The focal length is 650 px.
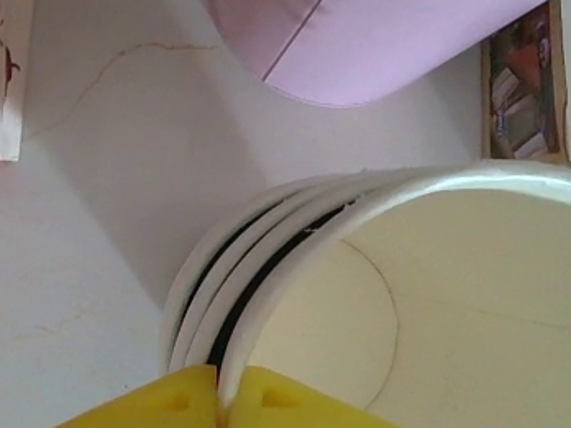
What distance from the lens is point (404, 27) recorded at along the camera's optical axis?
165mm

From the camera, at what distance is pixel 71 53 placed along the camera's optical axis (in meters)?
0.245

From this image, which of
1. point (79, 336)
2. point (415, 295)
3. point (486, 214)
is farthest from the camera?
point (79, 336)

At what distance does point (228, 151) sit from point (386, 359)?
0.364ft

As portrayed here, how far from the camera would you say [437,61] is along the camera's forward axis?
0.694 ft

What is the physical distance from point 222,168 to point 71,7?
89 mm

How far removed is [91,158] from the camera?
9.69 inches

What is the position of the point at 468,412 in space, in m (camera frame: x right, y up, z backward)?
(0.041, -0.045, -0.156)

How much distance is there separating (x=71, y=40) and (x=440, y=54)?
14.2cm

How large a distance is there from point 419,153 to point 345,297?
11.4cm

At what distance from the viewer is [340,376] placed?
0.180m

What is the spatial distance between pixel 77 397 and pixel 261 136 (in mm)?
123

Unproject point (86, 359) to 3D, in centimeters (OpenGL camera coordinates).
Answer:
(-7.6, -5.6, -24.5)

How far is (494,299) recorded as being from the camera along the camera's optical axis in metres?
0.146

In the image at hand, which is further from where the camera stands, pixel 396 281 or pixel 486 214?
pixel 396 281

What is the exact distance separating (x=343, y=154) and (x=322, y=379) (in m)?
0.112

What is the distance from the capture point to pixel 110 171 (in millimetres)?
248

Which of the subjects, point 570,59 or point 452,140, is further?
point 452,140

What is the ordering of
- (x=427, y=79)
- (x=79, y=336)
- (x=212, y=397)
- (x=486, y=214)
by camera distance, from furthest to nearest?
(x=427, y=79)
(x=79, y=336)
(x=486, y=214)
(x=212, y=397)

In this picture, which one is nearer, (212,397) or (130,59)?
(212,397)

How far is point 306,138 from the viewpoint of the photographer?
264mm

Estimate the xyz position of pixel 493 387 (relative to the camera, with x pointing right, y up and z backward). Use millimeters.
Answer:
(45, -38, -151)

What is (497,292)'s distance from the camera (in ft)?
0.472
